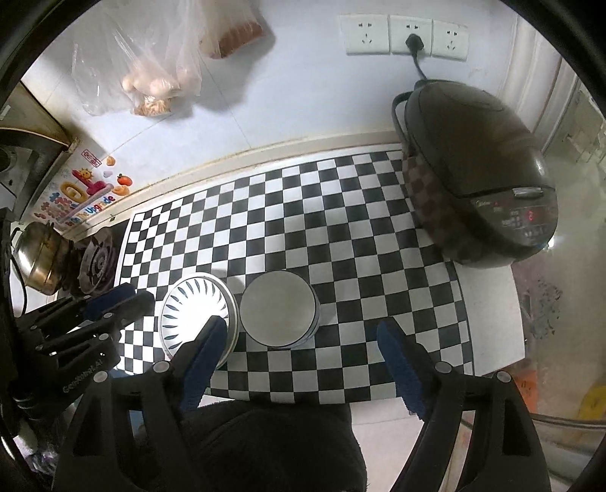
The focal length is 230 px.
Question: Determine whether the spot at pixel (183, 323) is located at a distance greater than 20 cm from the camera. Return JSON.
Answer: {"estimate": true}

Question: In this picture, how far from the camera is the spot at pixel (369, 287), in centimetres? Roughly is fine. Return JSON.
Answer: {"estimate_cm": 40}

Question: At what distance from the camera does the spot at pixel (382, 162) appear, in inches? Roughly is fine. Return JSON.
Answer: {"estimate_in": 19}

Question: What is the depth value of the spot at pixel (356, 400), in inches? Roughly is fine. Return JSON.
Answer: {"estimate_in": 13}

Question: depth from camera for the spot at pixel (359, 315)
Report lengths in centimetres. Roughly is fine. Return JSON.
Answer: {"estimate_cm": 39}

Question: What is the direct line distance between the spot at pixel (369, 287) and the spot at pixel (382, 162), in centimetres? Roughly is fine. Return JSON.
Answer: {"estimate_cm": 30}

